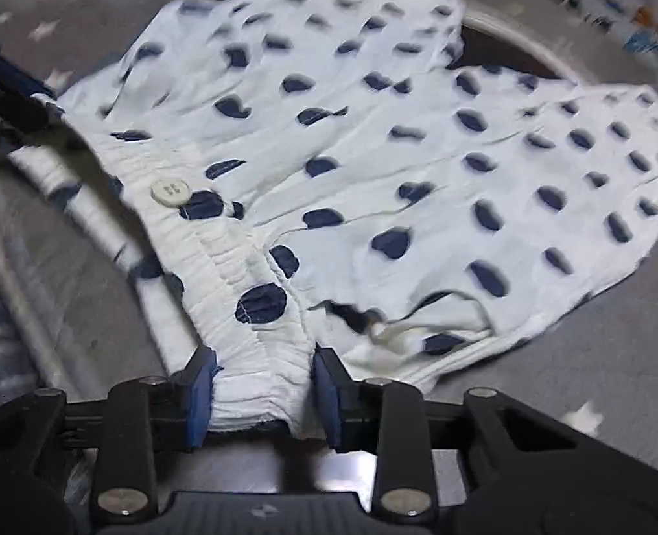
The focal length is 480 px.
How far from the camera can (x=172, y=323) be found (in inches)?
7.12

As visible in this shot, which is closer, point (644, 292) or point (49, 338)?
point (49, 338)

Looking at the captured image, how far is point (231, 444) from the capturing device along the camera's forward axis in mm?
170

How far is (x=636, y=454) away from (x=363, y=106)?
10.06 inches

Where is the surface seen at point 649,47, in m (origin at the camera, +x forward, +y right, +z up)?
(1.288, 1.166, 0.736)

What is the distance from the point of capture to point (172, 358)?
0.17m

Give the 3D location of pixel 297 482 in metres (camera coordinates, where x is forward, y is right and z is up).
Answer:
(0.167, -0.010, -0.080)

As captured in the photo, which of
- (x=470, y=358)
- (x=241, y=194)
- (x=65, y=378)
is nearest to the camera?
(x=65, y=378)

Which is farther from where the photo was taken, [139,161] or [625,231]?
[625,231]

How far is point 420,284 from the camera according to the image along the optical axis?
8.52 inches

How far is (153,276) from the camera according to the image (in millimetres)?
193

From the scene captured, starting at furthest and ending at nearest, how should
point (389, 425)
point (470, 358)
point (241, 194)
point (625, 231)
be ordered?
point (625, 231)
point (241, 194)
point (470, 358)
point (389, 425)

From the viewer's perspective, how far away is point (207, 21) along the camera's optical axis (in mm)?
314

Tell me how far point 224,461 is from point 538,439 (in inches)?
4.90

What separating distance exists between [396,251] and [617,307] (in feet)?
0.47

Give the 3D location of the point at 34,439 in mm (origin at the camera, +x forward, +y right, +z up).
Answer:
(65, -47, -30)

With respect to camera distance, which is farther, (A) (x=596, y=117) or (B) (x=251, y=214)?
(A) (x=596, y=117)

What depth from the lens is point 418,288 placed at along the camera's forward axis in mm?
215

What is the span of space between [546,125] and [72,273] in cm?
31.8

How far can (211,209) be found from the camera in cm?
20.6

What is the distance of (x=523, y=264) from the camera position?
23.7cm

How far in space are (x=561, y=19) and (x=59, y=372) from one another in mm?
634

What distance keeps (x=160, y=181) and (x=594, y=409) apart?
235mm
